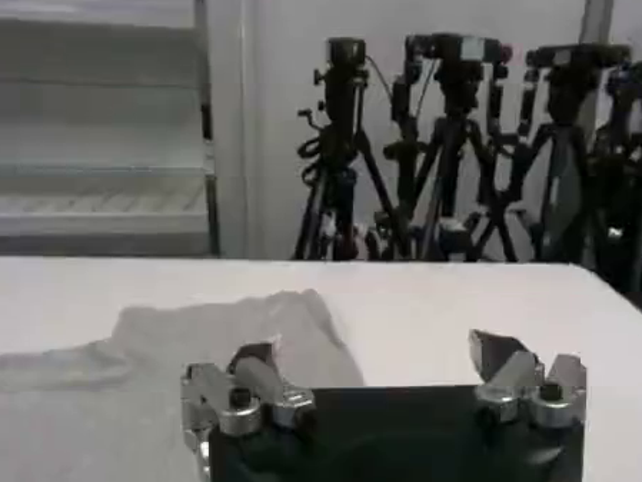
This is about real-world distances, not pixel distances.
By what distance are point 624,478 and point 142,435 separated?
11.51 inches

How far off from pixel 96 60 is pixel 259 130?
442 mm

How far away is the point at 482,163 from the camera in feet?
3.741

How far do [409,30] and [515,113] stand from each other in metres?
0.415

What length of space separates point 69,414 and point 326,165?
2.222 ft

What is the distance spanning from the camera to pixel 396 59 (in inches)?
56.02

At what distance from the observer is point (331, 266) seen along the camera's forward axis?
54.5 centimetres

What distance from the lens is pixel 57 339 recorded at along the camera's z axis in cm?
40.6

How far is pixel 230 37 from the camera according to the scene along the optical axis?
1.282 m

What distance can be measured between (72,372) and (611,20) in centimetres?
172.7

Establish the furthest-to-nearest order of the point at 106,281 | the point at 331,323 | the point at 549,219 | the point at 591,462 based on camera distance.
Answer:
the point at 549,219 → the point at 106,281 → the point at 331,323 → the point at 591,462

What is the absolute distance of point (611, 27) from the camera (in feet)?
4.701

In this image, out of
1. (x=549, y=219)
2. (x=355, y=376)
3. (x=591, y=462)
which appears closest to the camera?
(x=591, y=462)

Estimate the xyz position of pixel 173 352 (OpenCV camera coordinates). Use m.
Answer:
(-0.116, 0.089, 0.388)

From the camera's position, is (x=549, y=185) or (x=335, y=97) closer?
(x=335, y=97)

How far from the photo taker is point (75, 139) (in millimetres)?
1248

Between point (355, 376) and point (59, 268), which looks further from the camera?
point (59, 268)

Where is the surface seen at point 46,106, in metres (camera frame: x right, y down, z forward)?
(-0.663, -0.326, 1.221)

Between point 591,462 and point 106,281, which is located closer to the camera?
point 591,462

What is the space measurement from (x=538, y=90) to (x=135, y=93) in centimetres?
104.3

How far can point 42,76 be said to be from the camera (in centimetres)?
119.9

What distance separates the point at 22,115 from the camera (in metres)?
1.225

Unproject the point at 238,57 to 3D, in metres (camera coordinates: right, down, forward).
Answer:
(-0.219, -0.491, 1.303)
